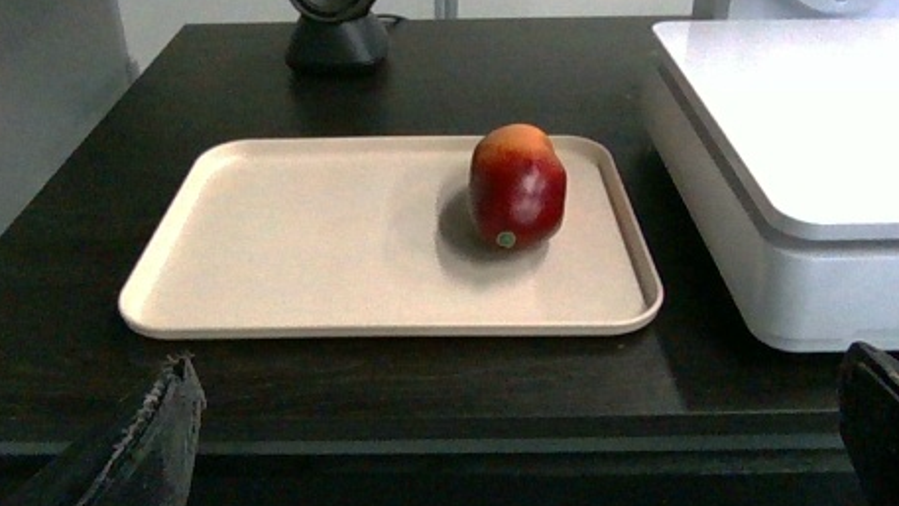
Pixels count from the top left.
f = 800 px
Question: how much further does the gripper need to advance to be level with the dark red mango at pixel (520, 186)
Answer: 33.0 cm.

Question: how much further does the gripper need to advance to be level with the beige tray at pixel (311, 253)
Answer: 34.0 cm.

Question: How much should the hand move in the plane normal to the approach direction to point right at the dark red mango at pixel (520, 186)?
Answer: Right: 3.7 cm / down: 15.9 cm.

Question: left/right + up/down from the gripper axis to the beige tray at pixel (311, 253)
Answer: Left: 9.1 cm / down: 21.2 cm.

